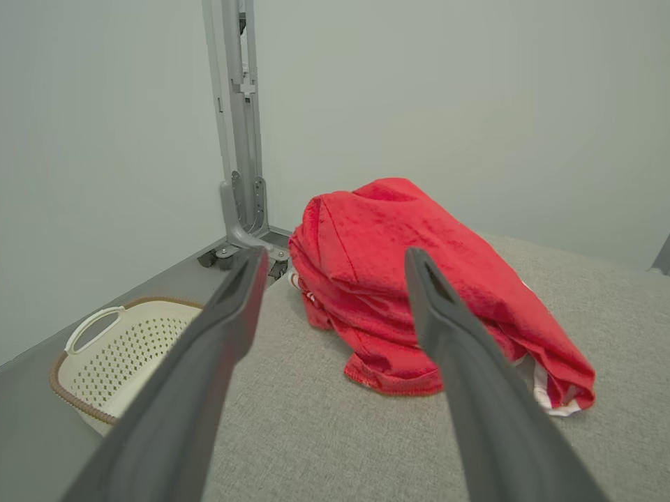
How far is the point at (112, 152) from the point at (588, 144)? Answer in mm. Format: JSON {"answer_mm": 904}
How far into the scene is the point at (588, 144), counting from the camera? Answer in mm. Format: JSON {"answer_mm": 624}
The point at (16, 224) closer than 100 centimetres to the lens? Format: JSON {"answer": true}
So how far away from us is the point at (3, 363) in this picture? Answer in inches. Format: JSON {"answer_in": 23.3}
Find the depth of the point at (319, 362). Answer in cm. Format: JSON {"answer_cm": 28.3}
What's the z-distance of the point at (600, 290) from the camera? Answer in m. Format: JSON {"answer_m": 0.366}
